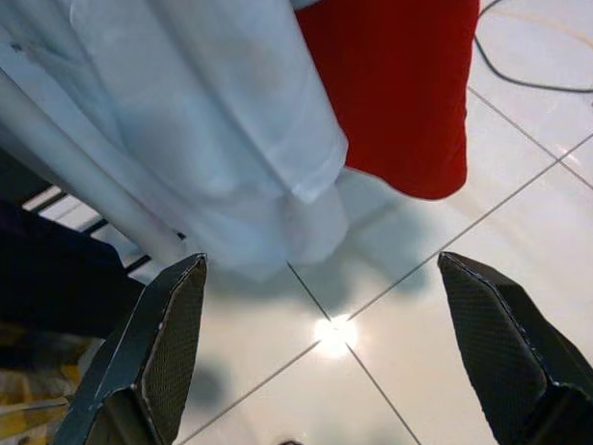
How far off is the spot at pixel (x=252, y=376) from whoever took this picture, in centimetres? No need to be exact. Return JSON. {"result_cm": 69}
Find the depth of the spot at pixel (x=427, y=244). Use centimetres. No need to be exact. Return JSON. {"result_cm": 77}
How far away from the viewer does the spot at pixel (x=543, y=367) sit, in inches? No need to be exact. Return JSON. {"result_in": 3}
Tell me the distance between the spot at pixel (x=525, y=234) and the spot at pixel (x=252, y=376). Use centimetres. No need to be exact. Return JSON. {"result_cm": 59}
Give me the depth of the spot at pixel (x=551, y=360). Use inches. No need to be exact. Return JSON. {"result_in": 3}
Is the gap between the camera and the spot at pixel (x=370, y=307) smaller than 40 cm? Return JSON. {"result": false}
